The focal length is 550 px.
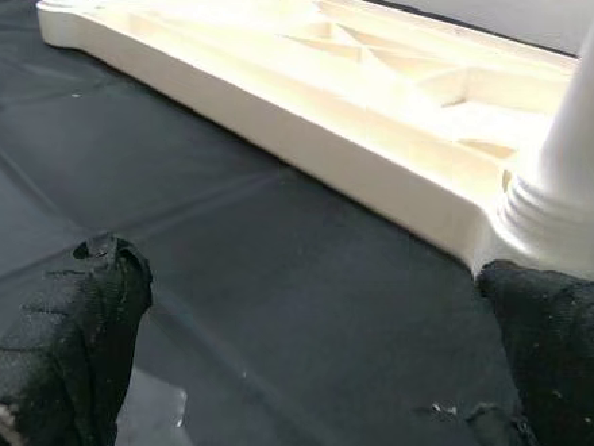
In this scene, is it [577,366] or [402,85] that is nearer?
[577,366]

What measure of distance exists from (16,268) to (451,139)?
0.191 meters

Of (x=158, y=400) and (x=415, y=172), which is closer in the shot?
(x=158, y=400)

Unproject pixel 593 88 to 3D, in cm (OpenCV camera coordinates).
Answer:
(10.2, -4.6, 19.1)

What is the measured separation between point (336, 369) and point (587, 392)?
116 mm

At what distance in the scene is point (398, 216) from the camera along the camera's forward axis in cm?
25.8

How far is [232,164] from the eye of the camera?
0.967 ft

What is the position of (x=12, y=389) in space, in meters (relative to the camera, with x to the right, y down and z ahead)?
(-0.031, 0.018, 0.060)

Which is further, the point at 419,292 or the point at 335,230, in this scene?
the point at 335,230

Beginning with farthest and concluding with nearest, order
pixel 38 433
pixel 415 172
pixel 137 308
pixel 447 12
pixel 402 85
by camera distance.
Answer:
1. pixel 447 12
2. pixel 402 85
3. pixel 415 172
4. pixel 137 308
5. pixel 38 433

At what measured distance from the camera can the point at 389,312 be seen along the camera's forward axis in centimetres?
21.0

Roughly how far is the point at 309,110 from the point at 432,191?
8.9cm

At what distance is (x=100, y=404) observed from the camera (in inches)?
2.99

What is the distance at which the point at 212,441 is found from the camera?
6.15 inches

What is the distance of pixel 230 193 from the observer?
0.269 m

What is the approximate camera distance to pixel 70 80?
0.364 metres

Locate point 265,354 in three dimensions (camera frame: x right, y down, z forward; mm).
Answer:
(-11, 44, 186)

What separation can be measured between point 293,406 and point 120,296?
0.321 ft

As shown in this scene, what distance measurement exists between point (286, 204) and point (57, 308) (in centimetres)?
19.7

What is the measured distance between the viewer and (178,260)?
223mm

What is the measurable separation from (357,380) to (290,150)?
144 millimetres

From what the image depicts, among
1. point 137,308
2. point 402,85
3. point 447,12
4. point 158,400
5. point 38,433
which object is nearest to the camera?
point 38,433

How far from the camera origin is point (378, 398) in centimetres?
17.6
